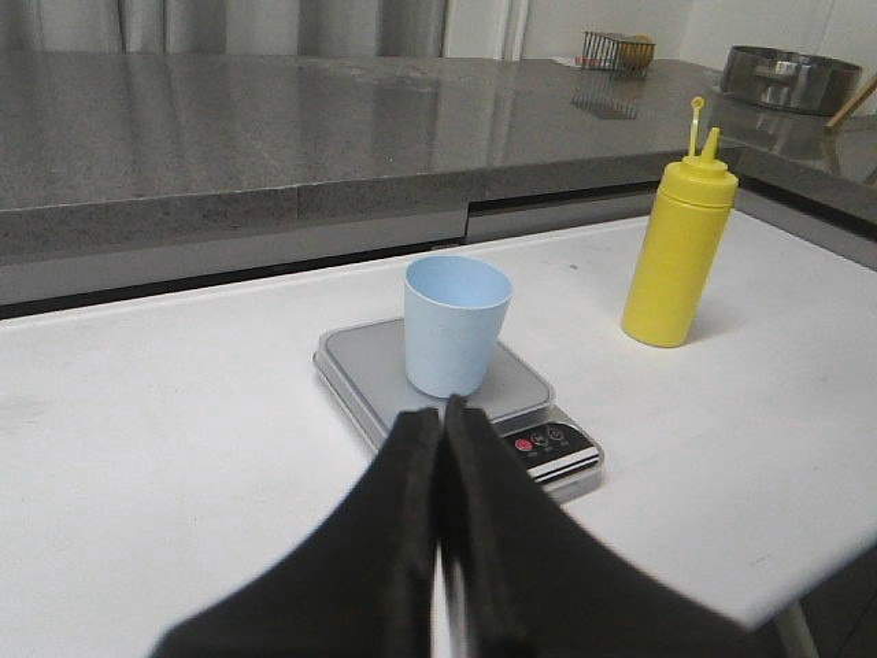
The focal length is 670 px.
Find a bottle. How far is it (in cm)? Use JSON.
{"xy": [678, 247], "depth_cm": 58.6}
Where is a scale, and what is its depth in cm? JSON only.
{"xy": [363, 368], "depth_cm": 49.4}
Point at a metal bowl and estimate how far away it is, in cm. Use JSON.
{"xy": [795, 77], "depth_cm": 124.4}
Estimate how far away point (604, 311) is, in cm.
68.9
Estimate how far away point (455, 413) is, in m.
0.123
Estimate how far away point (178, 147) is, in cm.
68.5
